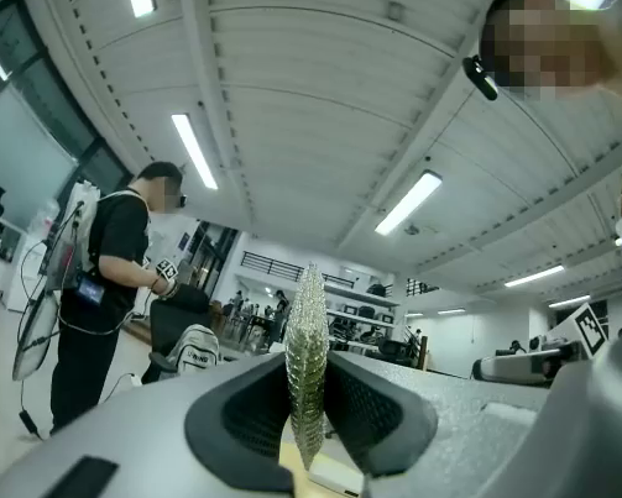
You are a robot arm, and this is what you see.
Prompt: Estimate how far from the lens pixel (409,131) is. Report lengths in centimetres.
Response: 168.0cm

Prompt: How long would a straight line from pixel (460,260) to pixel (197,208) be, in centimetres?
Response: 625.0cm

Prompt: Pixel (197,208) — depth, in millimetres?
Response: 4263mm

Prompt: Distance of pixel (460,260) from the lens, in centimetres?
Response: 344.1cm

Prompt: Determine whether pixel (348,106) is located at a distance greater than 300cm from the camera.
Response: no

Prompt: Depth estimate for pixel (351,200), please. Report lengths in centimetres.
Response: 296.2cm

